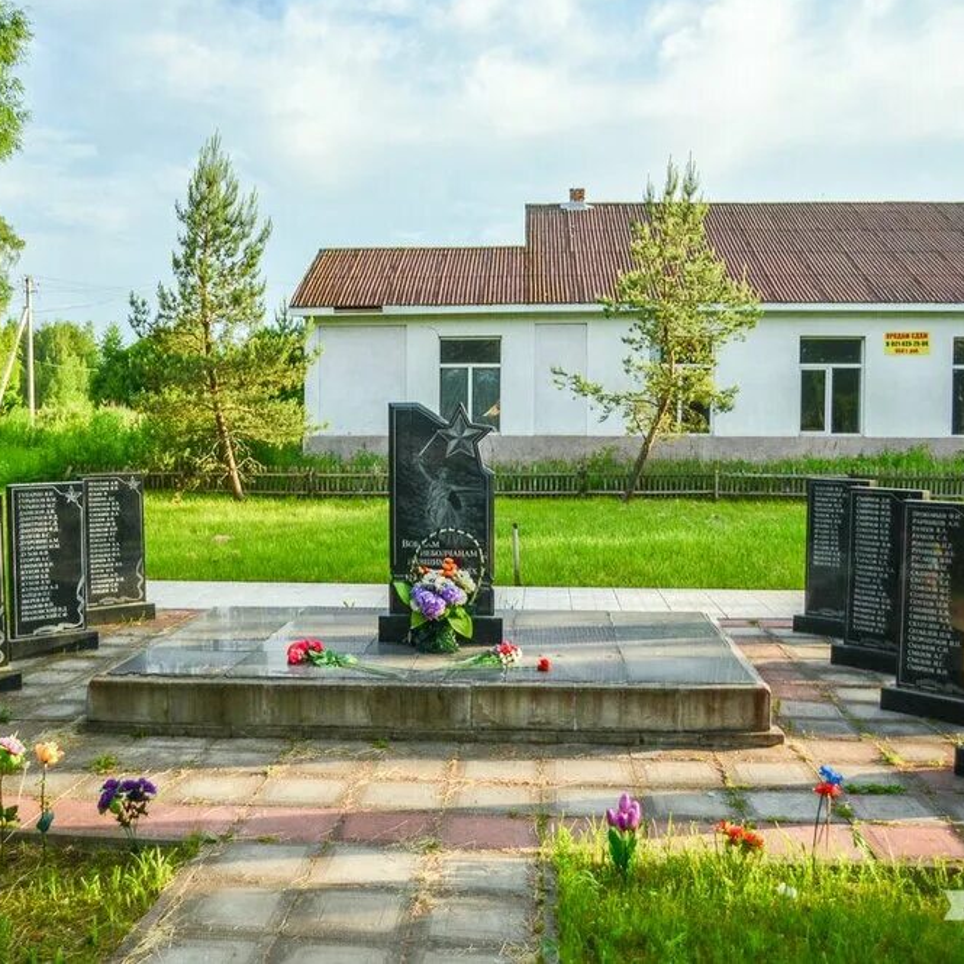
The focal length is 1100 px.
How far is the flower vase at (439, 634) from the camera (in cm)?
769.9
